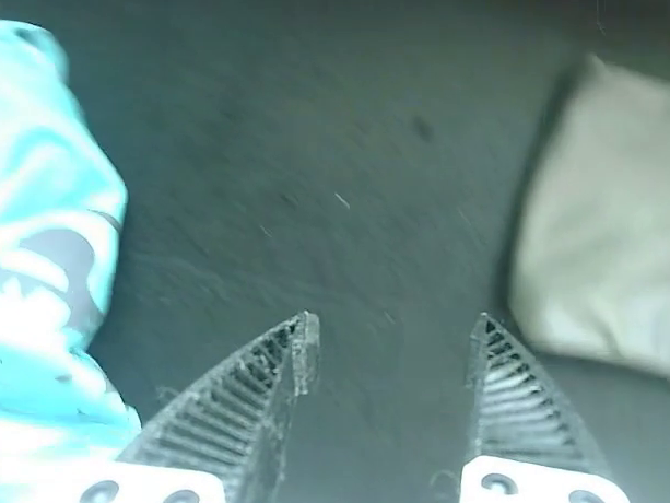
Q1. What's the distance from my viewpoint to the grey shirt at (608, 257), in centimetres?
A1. Its depth is about 26.8 cm.

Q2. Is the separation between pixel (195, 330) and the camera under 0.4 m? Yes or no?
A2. yes

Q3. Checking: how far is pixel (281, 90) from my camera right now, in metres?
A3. About 0.285 m from the camera.

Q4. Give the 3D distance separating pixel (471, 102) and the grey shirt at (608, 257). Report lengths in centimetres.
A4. About 11.2 cm.

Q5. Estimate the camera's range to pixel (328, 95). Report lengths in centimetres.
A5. That's 28.4 cm.

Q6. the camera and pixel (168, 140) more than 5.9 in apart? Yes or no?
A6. yes

